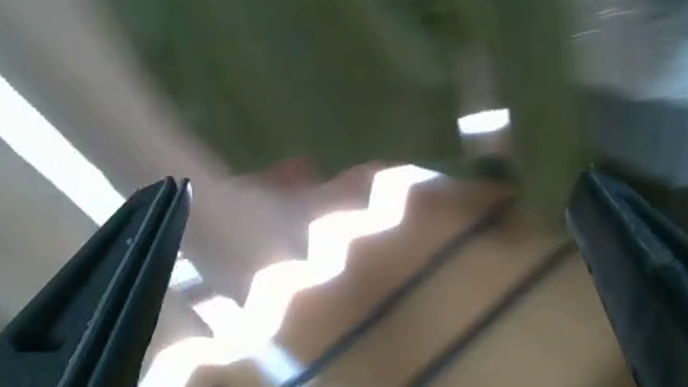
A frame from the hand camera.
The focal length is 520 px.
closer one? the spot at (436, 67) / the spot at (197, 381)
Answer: The spot at (436, 67).
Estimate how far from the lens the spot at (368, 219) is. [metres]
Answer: Around 1.023 m.
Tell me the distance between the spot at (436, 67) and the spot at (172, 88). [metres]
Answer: Around 0.357 m.
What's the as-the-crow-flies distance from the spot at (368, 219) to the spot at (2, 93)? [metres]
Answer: Around 0.637 m.
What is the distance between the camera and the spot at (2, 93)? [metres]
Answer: Around 0.592 m.
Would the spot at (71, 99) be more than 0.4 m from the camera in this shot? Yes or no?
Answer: Yes.
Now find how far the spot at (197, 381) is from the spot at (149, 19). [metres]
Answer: Around 0.669 m.
